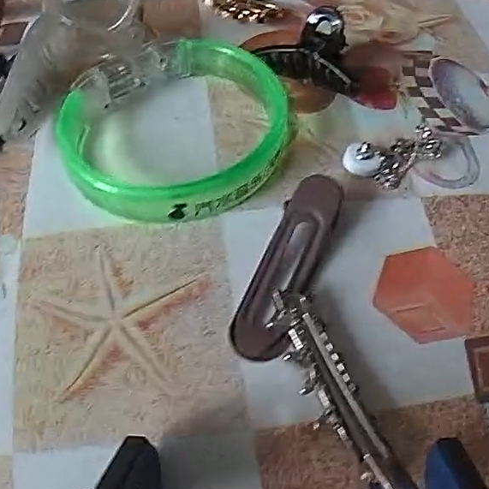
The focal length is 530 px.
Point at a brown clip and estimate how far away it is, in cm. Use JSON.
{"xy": [293, 253], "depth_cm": 14.7}
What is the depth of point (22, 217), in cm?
15.0
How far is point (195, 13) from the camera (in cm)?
20.2
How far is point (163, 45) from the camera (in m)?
0.17
